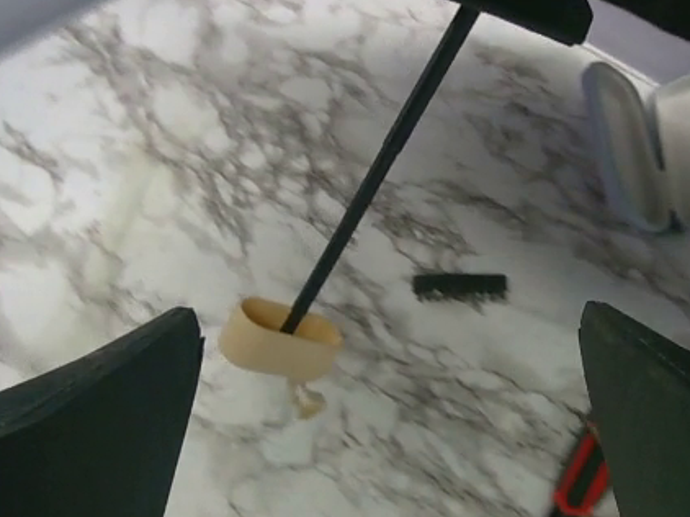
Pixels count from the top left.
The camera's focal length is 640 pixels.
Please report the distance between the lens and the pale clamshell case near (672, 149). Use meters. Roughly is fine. 0.57 m
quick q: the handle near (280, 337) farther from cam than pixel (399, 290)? no
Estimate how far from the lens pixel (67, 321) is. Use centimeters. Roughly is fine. 53 cm
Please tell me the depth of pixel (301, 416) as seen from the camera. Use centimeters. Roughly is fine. 47 cm
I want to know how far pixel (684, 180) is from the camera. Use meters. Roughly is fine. 0.55 m
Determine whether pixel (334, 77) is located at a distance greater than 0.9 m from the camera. no
